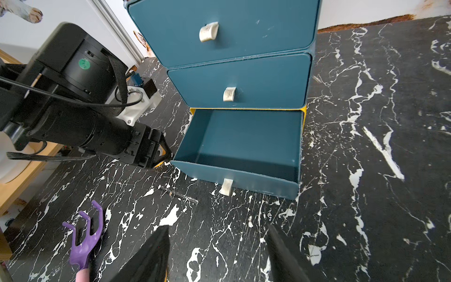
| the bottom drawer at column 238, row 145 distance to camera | 29.8 centimetres |
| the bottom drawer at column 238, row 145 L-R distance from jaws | 3.5 centimetres right |
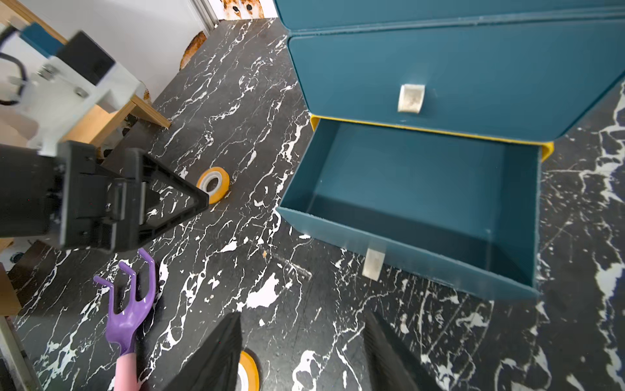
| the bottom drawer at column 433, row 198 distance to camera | 22.7 centimetres |
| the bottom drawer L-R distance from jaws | 13.3 centimetres right |
